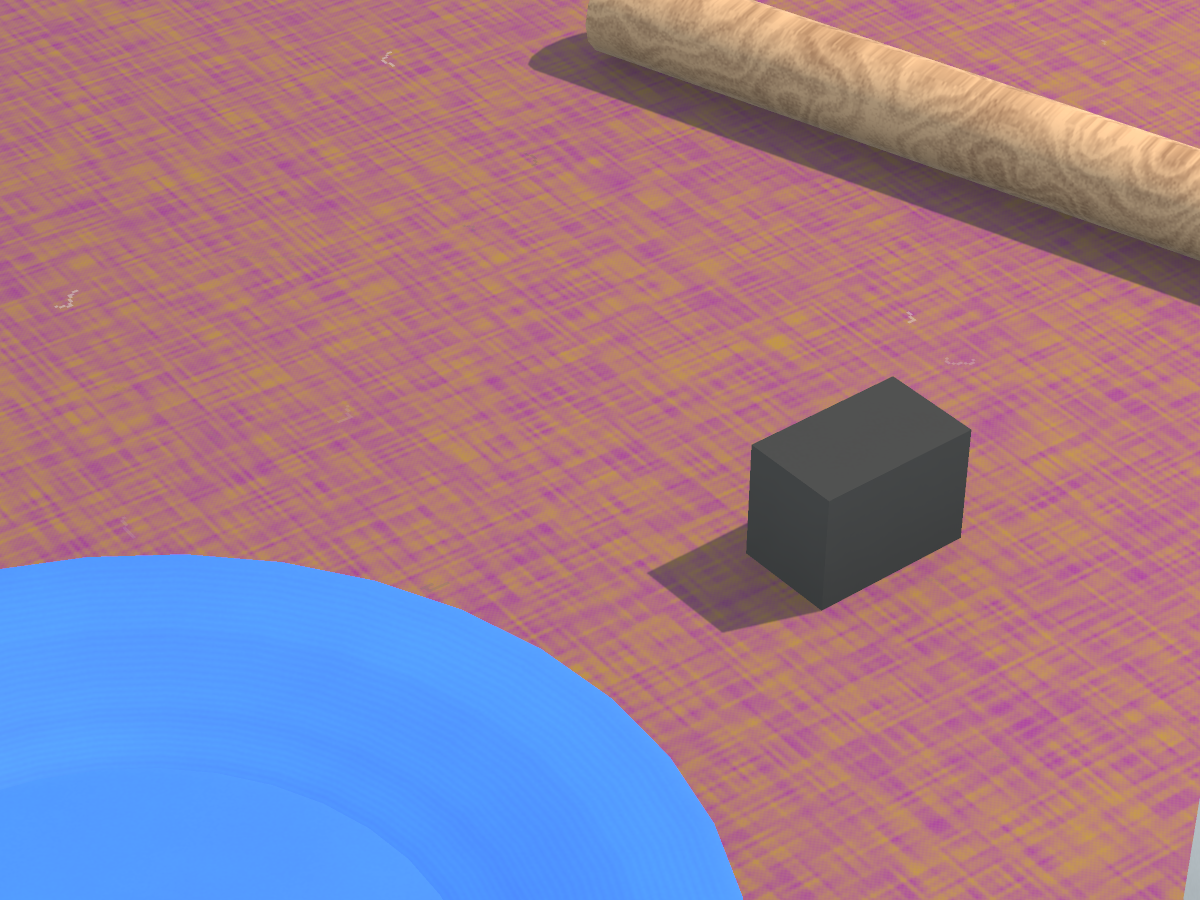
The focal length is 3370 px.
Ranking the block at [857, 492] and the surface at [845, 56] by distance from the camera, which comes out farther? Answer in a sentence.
Of the two, the block at [857, 492] and the surface at [845, 56], the farther is the surface at [845, 56].

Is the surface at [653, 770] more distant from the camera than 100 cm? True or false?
false

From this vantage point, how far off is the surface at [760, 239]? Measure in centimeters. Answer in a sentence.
Seen from the camera, the surface at [760, 239] lies at a depth of 80.9 cm.

